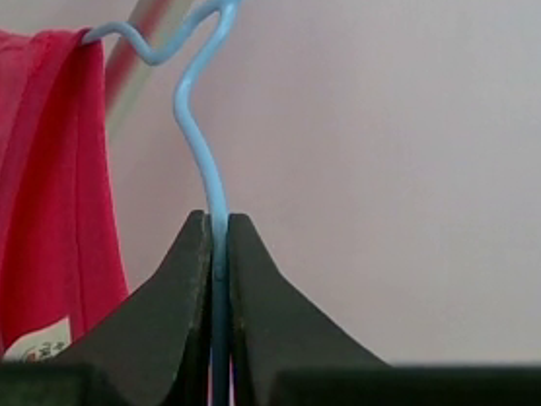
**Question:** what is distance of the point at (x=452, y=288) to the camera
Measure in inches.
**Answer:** ~17.7 inches

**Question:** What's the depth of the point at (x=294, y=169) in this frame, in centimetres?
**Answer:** ~43.9 centimetres

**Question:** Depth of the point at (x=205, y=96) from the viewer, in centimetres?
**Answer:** ~43.1 centimetres

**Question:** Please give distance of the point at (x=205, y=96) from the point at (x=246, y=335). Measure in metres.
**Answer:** ~0.352 metres

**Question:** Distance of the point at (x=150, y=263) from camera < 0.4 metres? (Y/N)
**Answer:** N

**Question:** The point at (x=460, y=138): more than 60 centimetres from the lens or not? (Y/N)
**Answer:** N

